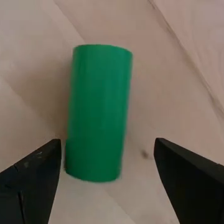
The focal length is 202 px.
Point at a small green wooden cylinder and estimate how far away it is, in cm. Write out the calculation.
Position in the image: (98, 112)
Opposite edges: (91, 181), (104, 45)
Span in the image = √((104 − 91)² + (181 − 45)²) = 137 px
Physical span ≈ 6.1 cm
Distance from the camera = focal length × physical span / span in the image = 202 × 6.1 / 137 = 9.0 cm
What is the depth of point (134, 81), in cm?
11.2
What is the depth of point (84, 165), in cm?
9.2
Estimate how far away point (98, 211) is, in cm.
11.7
